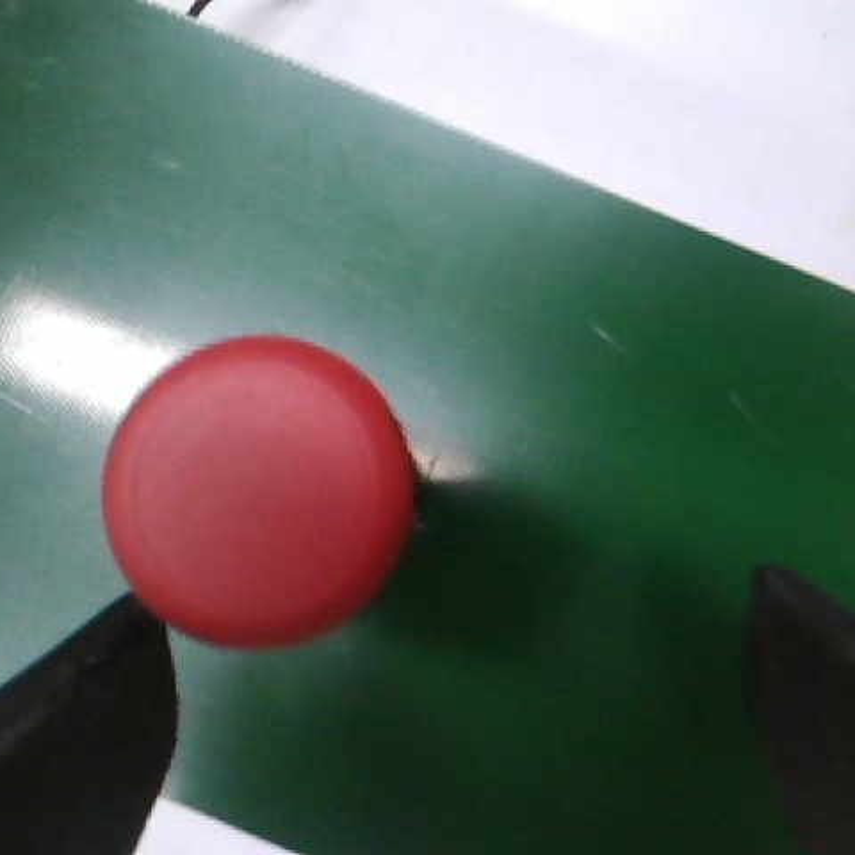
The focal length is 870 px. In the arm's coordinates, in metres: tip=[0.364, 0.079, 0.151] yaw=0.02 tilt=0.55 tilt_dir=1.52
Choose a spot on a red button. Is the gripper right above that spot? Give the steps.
Red button: pixel (260, 464)
Spot straight below the gripper: (458, 623)
Offset right in the image ≈ -0.021 m
Offset up in the image ≈ 0.020 m
Image right, in the arm's axes = (cos(yaw), sin(yaw)) = (cos(0.02), sin(0.02)) = (1.000, 0.020)
Image up, in the arm's axes = (-sin(yaw), cos(yaw)) = (-0.020, 1.000)
Move = offset right * image right + offset up * image up = -0.021 * (1.000, 0.020) + 0.020 * (-0.020, 1.000) = (-0.021, 0.020) m
Target = tip + move = (0.364, 0.079) + (-0.021, 0.020) = (0.343, 0.099) m
Distance to move = sqrt((-0.021)^2 + 0.020^2) = 0.029 m
Lined up (within 0.02 m)? 0.029 >= 0.02, so no
